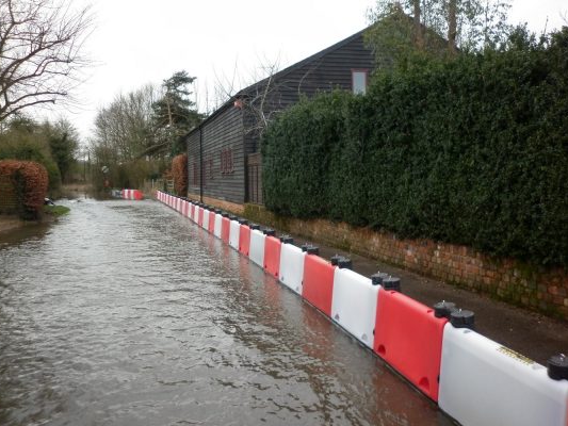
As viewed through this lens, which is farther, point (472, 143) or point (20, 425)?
point (472, 143)

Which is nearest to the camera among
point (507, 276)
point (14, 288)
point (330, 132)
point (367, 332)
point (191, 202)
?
point (367, 332)

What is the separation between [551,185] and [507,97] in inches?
50.1

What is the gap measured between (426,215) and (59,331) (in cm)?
529

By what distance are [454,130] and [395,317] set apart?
357cm

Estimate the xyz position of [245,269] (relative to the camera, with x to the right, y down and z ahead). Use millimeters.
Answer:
(-699, 1036, 9116)

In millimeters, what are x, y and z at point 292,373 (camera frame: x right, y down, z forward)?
(72, 1364, 4277)

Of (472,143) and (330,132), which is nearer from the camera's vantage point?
(472,143)

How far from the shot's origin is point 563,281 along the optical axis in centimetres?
548

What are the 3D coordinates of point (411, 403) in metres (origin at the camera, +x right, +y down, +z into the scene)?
(0.94, 1.40, 3.72)

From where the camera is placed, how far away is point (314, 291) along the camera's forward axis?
6534 millimetres

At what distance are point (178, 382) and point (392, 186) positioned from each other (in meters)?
5.66

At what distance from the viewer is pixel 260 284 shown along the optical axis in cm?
787

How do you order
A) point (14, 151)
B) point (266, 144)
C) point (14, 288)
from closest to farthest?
point (14, 288), point (266, 144), point (14, 151)

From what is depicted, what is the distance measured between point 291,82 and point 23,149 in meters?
16.0

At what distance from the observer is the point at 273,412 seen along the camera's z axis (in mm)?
3570

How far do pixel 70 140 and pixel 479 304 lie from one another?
184 ft

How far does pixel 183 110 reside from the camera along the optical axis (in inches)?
2362

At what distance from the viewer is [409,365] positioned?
4.09m

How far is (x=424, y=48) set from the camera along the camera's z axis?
15103 mm

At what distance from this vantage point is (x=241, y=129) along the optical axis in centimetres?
2086

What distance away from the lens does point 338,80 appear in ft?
72.5

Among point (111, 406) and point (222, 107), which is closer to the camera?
point (111, 406)
